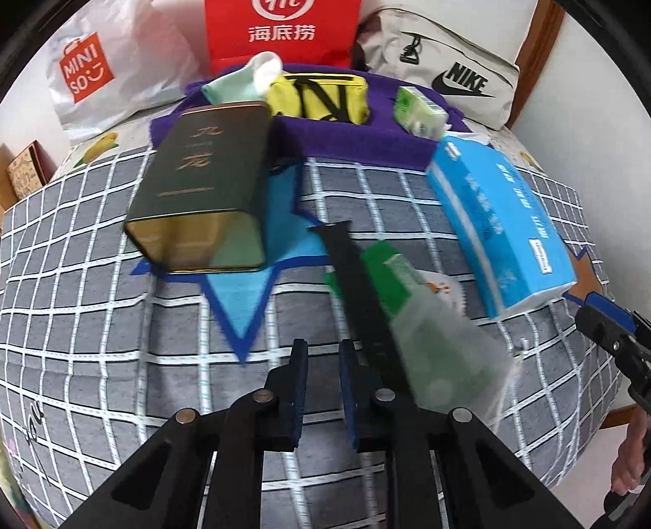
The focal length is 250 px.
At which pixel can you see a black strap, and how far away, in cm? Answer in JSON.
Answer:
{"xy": [351, 277], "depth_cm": 16.1}

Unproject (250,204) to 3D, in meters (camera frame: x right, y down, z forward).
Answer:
(-0.036, -0.029, 0.114)

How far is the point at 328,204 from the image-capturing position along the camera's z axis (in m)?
0.194

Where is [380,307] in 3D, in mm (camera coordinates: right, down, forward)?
(33, 26, 149)

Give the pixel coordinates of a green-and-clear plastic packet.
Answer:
[425, 326]

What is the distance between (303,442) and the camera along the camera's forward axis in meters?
0.112

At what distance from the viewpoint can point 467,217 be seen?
0.597ft

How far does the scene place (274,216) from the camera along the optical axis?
184 millimetres

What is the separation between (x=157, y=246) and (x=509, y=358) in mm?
252

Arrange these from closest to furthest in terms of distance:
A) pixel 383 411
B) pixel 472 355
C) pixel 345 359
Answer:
pixel 383 411 → pixel 345 359 → pixel 472 355

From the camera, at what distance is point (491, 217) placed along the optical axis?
0.153m

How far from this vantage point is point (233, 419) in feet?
0.198

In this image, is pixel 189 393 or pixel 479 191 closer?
pixel 189 393

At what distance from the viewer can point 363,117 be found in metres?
0.243

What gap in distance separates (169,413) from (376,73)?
20.11 inches

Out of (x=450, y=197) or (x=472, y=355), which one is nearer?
(x=472, y=355)

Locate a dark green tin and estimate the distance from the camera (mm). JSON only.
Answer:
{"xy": [203, 186], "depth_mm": 113}

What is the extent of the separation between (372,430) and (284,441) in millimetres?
26

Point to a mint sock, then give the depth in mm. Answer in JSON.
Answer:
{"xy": [232, 87], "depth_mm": 207}

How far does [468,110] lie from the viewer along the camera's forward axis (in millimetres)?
351

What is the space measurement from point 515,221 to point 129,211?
244mm
